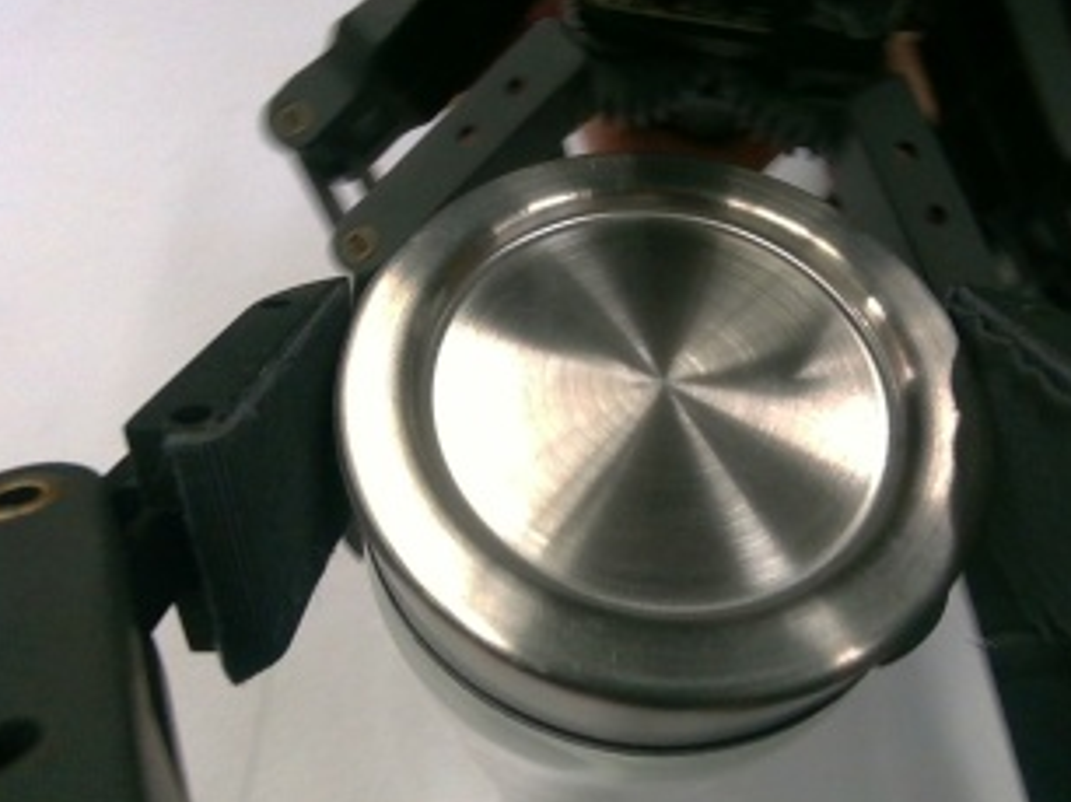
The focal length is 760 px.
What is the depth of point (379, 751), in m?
0.197
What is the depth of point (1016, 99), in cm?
11.1
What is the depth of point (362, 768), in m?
0.194
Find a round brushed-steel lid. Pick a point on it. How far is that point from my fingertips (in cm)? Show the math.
Where the fingertips would meet: at (632, 366), depth ≈ 10.8 cm
Round brushed-steel lid: at (652, 411), depth ≈ 8.3 cm
Ahead = object depth − fingertip depth = 8.3 − 10.8 = -2.5 cm
Right of the fingertips ≈ 0.1 cm
Down from the fingertips ≈ 0.6 cm
Total distance = √(ahead² + right² + down²) = √((-2.5)² + 0.1² + 0.6²) = 2.6 cm
